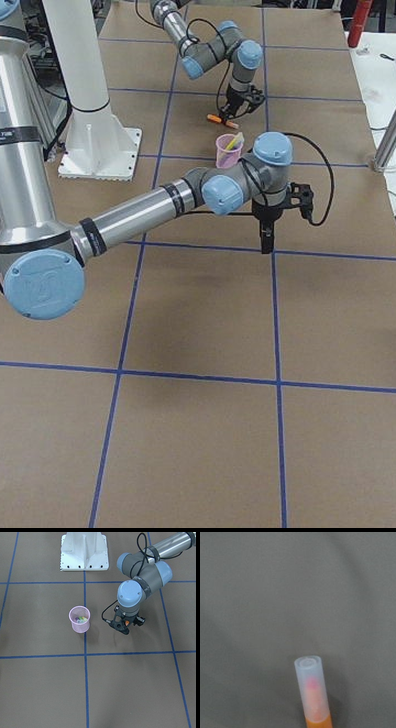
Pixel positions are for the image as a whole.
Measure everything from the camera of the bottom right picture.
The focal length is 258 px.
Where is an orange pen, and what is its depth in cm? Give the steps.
Position in the image: (319, 724)
Opposite edges: (302, 699), (326, 695)
Size in pixels = √((326 - 302)² + (699 - 695)²) = 24 px
True size ≈ 1.5 cm
Depth = focal length · true size / size in pixels = 258 · 1.5 / 24 = 16.1 cm
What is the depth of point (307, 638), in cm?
15.3
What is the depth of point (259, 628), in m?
0.15
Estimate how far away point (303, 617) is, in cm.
15.0
